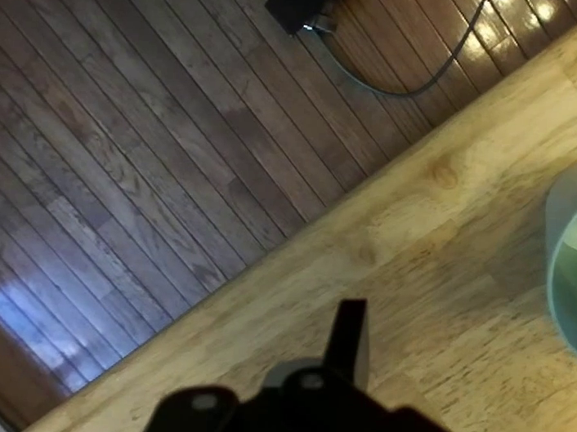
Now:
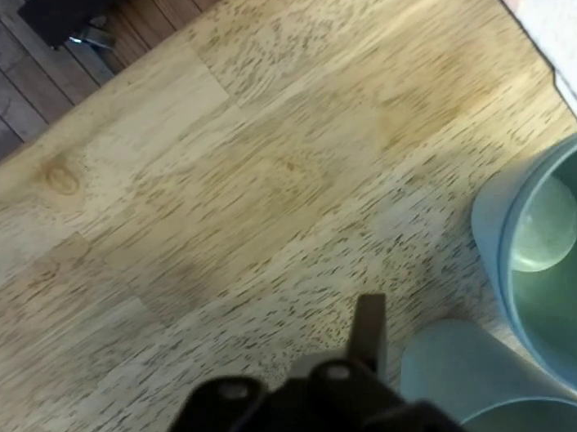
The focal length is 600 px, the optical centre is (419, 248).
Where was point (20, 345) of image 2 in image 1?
[397, 307]
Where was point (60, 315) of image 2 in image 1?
[430, 285]
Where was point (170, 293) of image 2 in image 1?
[516, 272]
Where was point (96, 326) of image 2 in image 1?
[455, 296]
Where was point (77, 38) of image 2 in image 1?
[309, 26]
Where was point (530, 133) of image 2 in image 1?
out of view
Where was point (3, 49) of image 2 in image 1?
[245, 37]
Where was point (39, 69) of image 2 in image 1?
[272, 53]
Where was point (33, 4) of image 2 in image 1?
out of view
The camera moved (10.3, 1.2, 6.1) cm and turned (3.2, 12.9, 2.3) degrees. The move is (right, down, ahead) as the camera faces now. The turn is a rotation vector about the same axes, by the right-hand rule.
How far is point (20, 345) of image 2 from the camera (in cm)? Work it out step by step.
Same point in image 1: (397, 307)
Lens distortion: small
Corrected for the turn = (397, 307) rotated by (-3.2, -12.9, -2.3) degrees = (261, 347)
Disparity in x = 261 − 20 = 241 px
Pixels from centre = 261 − 419 = -158 px
Depth = (focal length × move right − pixels from centre × move ahead) / disparity = (600 × 10.3 − (-158) × 6.1) / 241 = (6180 − (-963.8)) / 241 = 7143.8 / 241 = 29.6 cm
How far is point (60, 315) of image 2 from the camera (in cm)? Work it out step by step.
Same point in image 1: (430, 285)
Lens distortion: small
Corrected for the turn = (430, 285) rotated by (-3.2, -12.9, -2.3) degrees = (295, 322)
Disparity in x = 295 − 60 = 235 px
Pixels from centre = 295 − 419 = -124 px
Depth = (focal length × move right − pixels from centre × move ahead) / disparity = (600 × 10.3 − (-124) × 6.1) / 235 = (6180 − (-756.4)) / 235 = 6936.4 / 235 = 29.5 cm
